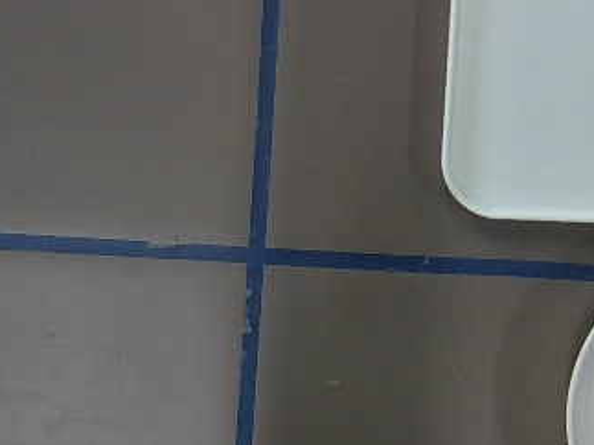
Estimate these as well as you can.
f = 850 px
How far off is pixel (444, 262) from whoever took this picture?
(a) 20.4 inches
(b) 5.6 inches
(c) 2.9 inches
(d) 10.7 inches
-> a
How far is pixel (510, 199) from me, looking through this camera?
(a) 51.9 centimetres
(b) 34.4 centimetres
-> a
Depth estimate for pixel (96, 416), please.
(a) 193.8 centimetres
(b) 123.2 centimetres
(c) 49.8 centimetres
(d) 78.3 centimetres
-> c
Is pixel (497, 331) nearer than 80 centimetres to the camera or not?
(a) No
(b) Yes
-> b
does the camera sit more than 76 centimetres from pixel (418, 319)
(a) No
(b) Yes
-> a
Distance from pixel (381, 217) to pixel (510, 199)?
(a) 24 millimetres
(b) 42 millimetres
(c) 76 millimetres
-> c
